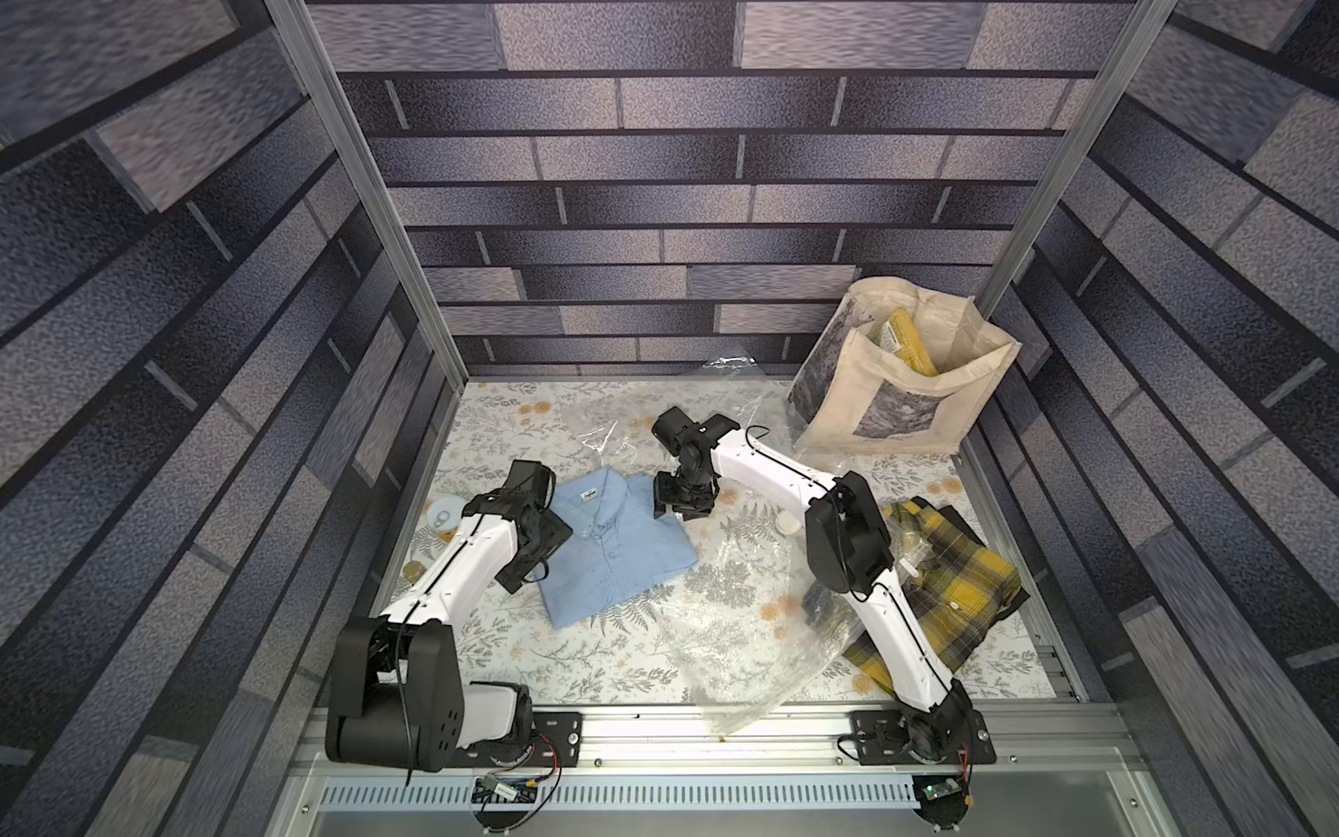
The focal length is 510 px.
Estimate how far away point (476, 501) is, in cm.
64.2
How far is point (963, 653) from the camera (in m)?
0.774
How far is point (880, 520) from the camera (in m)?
0.631
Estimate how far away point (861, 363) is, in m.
0.920
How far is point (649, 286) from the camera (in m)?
1.080
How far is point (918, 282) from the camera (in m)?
1.073
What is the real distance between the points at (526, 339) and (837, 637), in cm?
89.9
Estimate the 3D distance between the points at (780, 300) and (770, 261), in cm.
9.8
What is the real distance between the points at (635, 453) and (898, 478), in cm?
55.3
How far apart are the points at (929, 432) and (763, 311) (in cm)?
42.8
